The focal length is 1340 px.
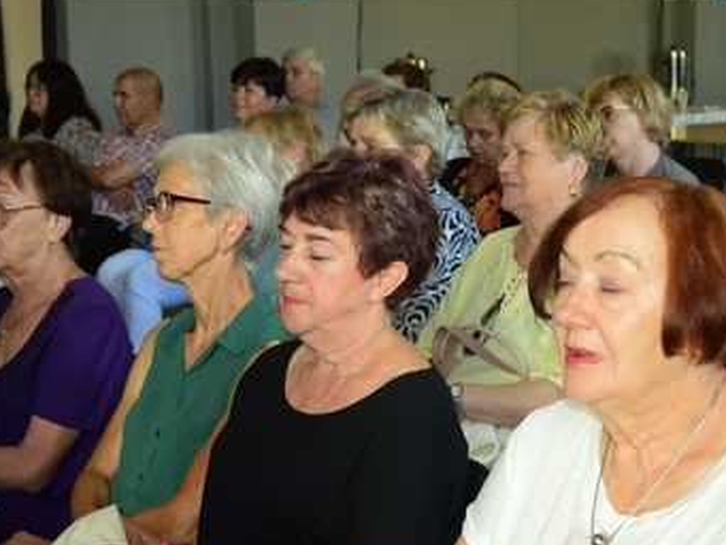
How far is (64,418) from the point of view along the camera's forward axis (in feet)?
8.61

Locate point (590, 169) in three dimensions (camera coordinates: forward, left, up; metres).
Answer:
(3.46, -0.59, 0.27)

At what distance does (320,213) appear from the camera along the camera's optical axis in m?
2.18

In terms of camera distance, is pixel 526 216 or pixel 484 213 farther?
pixel 484 213

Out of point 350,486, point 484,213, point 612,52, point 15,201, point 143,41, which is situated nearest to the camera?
point 350,486

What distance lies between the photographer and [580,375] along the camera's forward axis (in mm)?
1598

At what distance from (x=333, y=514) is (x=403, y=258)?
464 mm

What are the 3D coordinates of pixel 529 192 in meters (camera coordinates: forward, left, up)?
(3.31, -0.41, 0.20)

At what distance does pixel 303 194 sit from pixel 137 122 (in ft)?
15.0

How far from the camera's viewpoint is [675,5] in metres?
11.6

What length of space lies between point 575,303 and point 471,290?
156 centimetres

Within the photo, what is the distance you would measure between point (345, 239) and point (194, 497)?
54 cm

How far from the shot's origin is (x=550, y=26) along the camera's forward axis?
1110 cm

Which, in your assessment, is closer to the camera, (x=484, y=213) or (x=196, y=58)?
(x=484, y=213)

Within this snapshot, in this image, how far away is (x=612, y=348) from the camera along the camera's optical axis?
5.19 ft

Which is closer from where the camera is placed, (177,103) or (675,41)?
(177,103)

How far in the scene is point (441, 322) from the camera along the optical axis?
10.6 feet

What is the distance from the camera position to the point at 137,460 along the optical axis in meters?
2.42

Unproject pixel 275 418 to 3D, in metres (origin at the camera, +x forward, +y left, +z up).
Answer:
(2.07, 0.13, -0.22)

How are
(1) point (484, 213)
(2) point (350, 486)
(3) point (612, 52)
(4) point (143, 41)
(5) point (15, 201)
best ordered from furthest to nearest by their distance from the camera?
(3) point (612, 52) → (4) point (143, 41) → (1) point (484, 213) → (5) point (15, 201) → (2) point (350, 486)

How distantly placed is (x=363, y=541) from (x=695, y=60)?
10.3 meters

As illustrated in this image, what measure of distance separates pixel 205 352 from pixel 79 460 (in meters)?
0.43

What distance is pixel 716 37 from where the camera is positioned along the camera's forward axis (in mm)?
11647
